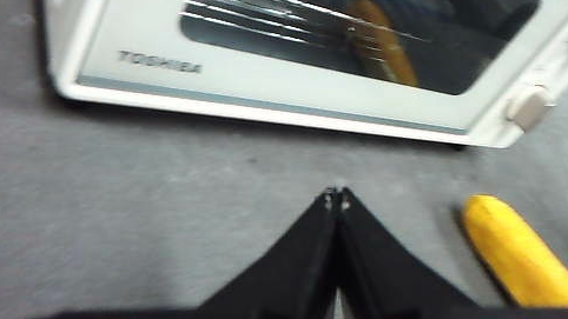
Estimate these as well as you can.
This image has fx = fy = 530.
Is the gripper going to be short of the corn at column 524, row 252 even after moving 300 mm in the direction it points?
No

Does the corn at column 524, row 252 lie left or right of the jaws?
right

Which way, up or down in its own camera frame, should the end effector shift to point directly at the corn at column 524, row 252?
down

